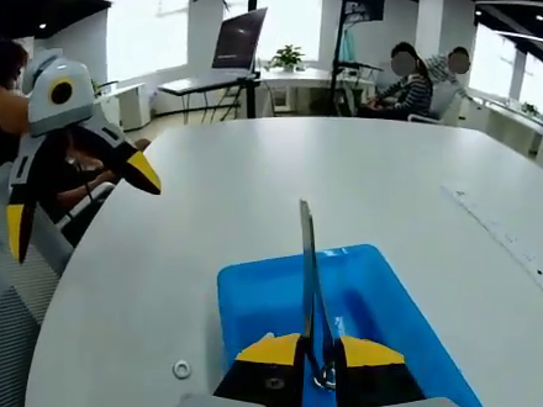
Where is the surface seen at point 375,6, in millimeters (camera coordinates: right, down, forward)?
(619, -1370, 1300)

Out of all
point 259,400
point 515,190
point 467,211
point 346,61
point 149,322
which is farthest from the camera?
point 346,61

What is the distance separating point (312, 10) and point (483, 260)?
4577mm

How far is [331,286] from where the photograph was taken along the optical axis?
0.202 m

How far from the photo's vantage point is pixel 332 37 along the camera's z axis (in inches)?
143.84

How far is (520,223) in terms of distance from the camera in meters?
0.277

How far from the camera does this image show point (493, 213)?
30.5cm

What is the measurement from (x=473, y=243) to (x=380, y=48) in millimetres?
4672

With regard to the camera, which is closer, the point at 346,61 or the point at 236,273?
the point at 236,273

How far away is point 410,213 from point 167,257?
0.308 metres

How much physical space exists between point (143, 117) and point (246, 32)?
3.809 meters

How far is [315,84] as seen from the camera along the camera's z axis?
2010 millimetres

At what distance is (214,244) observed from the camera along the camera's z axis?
0.281 metres

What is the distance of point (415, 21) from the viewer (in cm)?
333.4

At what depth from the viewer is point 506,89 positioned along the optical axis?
11.332 ft

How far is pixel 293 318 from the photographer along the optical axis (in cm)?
19.2

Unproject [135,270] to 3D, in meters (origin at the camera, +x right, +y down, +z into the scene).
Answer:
(-0.150, 0.068, 0.248)

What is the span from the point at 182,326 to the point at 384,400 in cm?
18.3

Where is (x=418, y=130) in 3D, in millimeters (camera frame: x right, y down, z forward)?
(446, -238, 693)

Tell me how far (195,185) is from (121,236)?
144mm

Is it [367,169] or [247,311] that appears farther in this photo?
[367,169]

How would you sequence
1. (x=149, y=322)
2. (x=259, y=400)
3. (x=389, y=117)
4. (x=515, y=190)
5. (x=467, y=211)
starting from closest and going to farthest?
(x=259, y=400) → (x=149, y=322) → (x=467, y=211) → (x=515, y=190) → (x=389, y=117)

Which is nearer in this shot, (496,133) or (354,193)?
(354,193)
